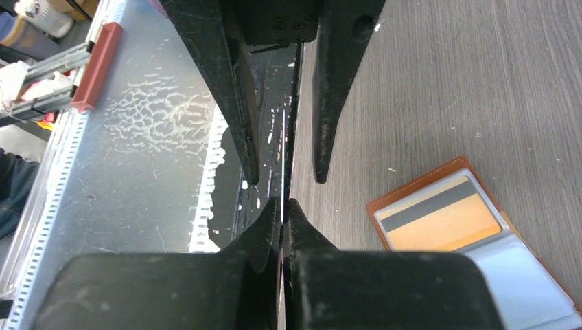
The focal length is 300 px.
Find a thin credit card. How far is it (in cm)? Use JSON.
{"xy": [441, 219], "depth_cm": 26.2}
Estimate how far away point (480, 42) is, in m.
0.309
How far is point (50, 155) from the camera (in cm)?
62.0
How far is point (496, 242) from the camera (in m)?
0.240
